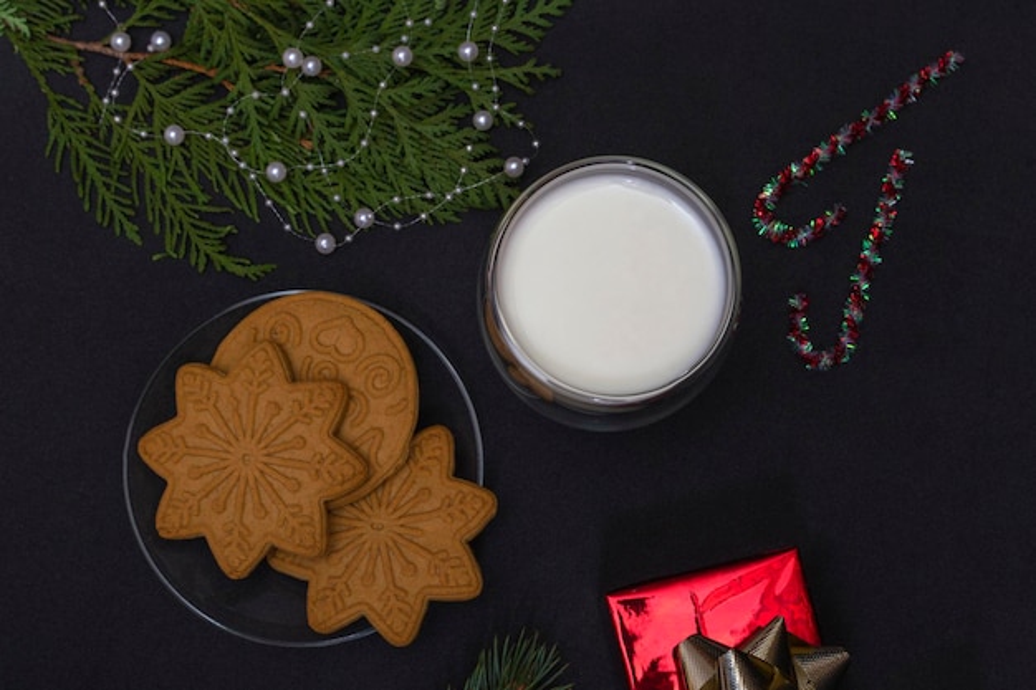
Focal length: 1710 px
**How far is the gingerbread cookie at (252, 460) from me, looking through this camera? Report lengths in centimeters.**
Approx. 62.8 cm

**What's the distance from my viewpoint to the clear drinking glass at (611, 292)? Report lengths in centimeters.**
Approx. 59.7 cm

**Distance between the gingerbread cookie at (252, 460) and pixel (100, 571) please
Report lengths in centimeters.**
Approx. 8.4 cm

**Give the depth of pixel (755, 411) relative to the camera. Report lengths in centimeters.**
Approx. 66.5 cm

